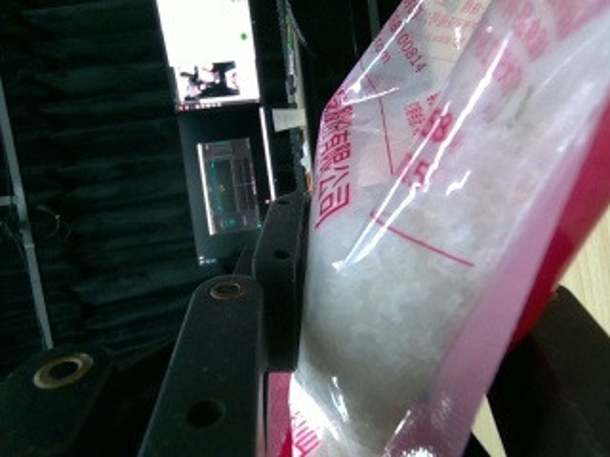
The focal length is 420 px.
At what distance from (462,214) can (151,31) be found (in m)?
2.571

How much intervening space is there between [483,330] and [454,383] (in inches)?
0.41

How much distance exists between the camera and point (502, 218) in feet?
0.199

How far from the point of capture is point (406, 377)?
0.232ft

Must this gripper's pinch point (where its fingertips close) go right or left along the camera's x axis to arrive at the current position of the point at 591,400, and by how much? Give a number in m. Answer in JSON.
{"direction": "right", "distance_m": 0.018}

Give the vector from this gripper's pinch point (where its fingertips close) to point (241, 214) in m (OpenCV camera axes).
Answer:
(-0.298, -0.066, 1.761)

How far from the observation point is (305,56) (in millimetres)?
1163

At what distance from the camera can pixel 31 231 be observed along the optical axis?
2466mm

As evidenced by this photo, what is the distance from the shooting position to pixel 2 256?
2511 mm

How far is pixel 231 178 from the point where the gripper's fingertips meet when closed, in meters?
1.777

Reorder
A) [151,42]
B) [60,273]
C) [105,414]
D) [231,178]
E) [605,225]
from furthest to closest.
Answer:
[60,273], [151,42], [231,178], [605,225], [105,414]

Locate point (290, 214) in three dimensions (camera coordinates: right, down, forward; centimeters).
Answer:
(-0.3, -0.4, 10.6)

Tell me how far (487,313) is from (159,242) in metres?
2.512

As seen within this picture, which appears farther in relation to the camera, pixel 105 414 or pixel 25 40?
pixel 25 40

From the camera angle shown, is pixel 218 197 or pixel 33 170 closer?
pixel 218 197

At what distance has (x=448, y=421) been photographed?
0.215 feet

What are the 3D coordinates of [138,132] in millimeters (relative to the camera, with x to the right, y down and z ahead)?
(-909, -529, 2334)

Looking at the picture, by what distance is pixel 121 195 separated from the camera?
2.399m

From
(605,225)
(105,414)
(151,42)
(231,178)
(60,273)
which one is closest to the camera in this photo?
(105,414)

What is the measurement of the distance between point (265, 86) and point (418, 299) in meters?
1.776

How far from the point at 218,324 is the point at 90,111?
2.631 m

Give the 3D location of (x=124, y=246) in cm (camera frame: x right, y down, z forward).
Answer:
(-102.7, 10.4, 244.6)

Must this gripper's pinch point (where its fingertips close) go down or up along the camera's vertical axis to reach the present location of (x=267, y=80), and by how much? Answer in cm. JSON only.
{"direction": "up", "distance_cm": 61.4}

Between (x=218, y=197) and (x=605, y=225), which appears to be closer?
(x=605, y=225)

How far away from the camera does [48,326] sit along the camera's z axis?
2557mm

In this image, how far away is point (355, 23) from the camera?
111.7 centimetres

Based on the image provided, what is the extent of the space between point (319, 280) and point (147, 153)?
246.2 centimetres
